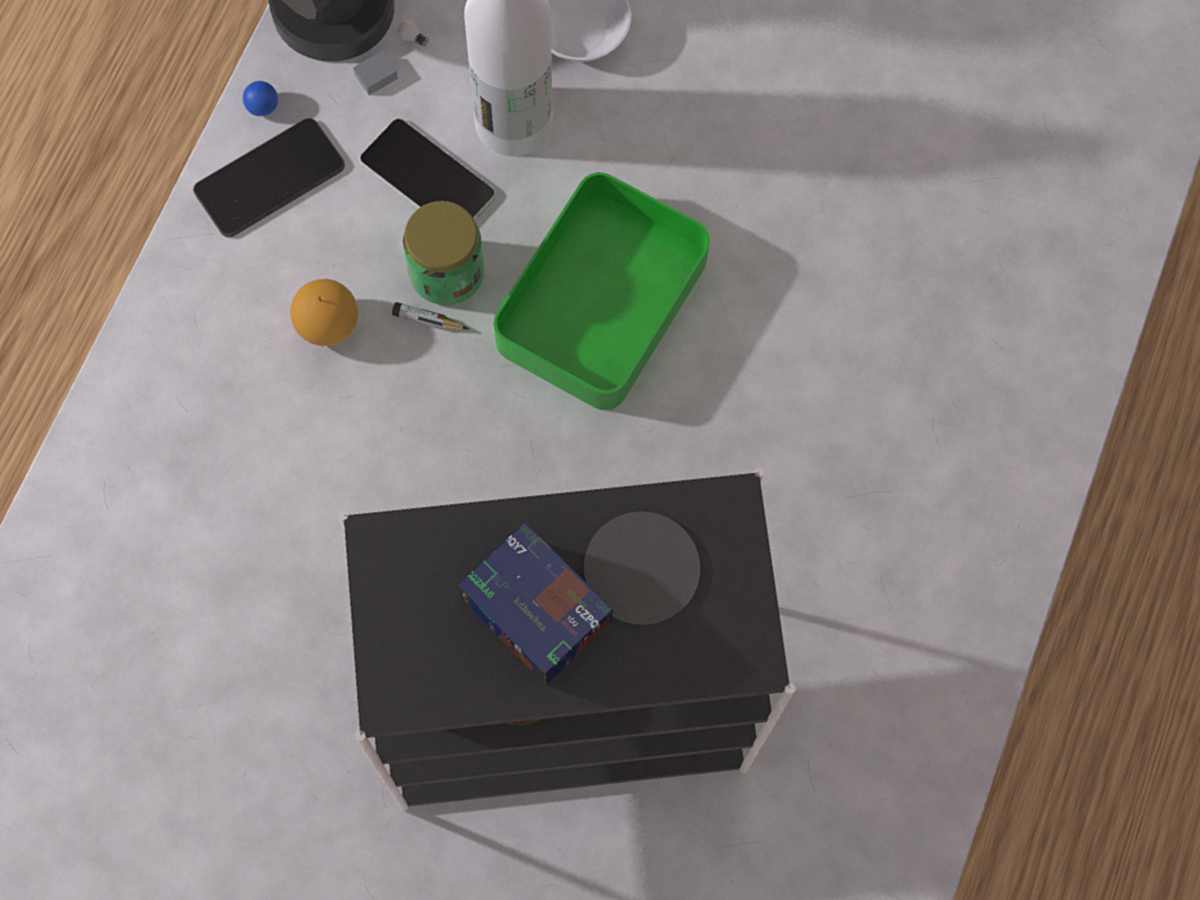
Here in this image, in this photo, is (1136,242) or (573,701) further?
(1136,242)

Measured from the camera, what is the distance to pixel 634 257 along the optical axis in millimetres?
2131

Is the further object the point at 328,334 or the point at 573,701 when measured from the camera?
the point at 328,334

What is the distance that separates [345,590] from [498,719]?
0.514 m

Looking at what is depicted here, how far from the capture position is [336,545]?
2.028 metres

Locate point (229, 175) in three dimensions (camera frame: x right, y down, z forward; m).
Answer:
(-0.412, -0.305, 2.148)

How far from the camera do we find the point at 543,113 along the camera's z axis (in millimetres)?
2108

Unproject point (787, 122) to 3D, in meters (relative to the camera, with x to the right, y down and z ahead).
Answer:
(0.212, -0.371, 2.188)

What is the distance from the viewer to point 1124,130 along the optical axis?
7.191 feet

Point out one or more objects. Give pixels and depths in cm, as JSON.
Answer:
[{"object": "phone", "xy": [424, 170], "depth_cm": 215.4}]

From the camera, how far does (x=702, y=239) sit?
210.9cm

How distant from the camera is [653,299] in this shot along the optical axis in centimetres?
211.6

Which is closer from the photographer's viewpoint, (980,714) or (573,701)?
(573,701)

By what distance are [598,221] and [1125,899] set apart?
52.21 inches

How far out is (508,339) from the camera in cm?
209.9

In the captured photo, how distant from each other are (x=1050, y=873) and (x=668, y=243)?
3.927 ft

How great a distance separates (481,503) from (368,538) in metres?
0.097

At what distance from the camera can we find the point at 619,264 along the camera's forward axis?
83.79 inches
